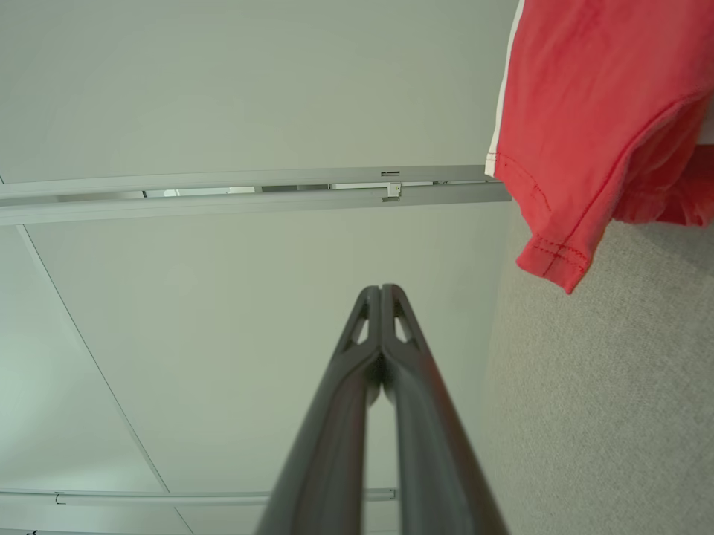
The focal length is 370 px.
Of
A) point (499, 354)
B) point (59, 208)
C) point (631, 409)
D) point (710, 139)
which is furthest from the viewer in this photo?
point (59, 208)

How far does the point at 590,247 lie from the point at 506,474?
32.1cm

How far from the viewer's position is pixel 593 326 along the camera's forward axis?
0.201 m

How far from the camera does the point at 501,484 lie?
0.381m

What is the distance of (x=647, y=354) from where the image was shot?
0.162 m

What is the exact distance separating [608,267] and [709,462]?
0.094 metres

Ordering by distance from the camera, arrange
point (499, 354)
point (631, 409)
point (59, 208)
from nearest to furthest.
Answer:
point (631, 409) < point (499, 354) < point (59, 208)

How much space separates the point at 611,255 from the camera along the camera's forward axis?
0.183 meters

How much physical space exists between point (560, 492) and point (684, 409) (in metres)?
0.141

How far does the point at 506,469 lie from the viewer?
35.5 cm

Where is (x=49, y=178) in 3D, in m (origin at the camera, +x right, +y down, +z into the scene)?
(-0.518, -0.150, 0.615)

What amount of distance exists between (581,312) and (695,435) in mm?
85

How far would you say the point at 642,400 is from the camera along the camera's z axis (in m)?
0.166

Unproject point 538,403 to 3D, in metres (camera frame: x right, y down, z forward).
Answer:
(0.138, 0.104, 0.274)

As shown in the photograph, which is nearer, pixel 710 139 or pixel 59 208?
pixel 710 139

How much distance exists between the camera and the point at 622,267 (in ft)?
0.578

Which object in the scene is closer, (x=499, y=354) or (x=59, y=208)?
(x=499, y=354)

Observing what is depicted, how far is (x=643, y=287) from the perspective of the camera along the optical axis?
16.2 centimetres

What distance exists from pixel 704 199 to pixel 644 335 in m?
0.072

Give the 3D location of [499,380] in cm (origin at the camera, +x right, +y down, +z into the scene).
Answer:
(14.2, 11.3, 36.1)

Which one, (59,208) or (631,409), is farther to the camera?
(59,208)

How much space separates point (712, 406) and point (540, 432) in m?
0.157

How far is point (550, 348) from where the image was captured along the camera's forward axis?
0.251 m
